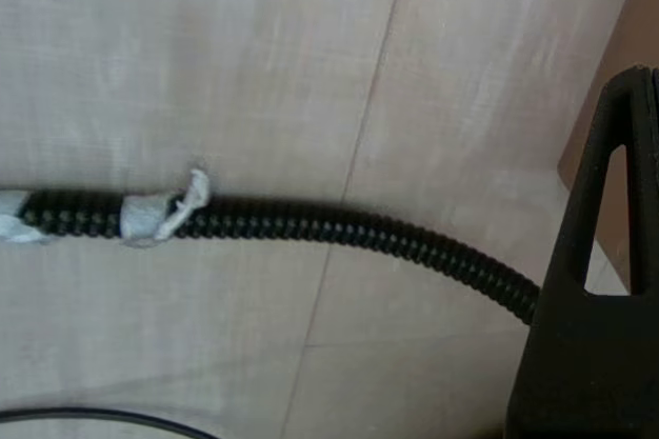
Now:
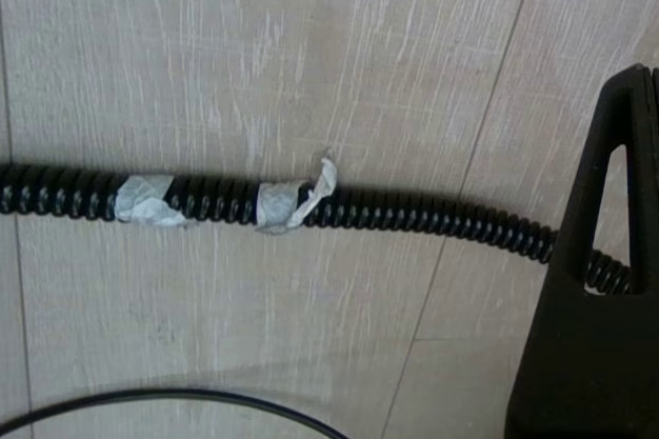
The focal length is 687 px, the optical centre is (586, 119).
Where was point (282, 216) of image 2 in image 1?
[150, 229]
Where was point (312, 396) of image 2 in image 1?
[201, 408]
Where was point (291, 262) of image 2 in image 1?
[167, 274]
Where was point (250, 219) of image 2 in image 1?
[114, 233]
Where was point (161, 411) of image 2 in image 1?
[34, 432]
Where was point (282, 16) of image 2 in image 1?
[139, 28]
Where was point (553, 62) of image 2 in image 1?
[430, 70]
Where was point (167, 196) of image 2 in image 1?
[21, 212]
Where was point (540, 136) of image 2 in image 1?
[422, 142]
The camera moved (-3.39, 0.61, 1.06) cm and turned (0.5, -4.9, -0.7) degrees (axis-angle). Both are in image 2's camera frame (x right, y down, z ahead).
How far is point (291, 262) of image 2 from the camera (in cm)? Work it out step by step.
Same point in image 1: (167, 274)
Lens distortion: small
Without the rotation = (167, 274) rotated by (-0.5, 4.9, 0.7) degrees = (241, 268)
Shift in x = 241 − 291 = -50 px
Pixels from centre = 241 − 586 = -345 px
Depth = (focal length × move right − pixels from centre × move ahead) / shift = (687 × (-3.39) − (-345) × 1.06) / (-50) = (-2328.93 − (-365.7)) / (-50) = -1963.23 / (-50) = 39.3 cm
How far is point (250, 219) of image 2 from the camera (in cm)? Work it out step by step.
Same point in image 1: (114, 233)
Lens distortion: small
Without the rotation = (114, 233) rotated by (-0.5, 4.9, 0.7) degrees = (194, 228)
Shift in x = 194 − 250 = -56 px
Pixels from centre = 194 − 586 = -392 px
Depth = (focal length × move right − pixels from centre × move ahead) / shift = (687 × (-3.39) − (-392) × 1.06) / (-56) = (-2328.93 − (-415.52)) / (-56) = -1913.41 / (-56) = 34.2 cm
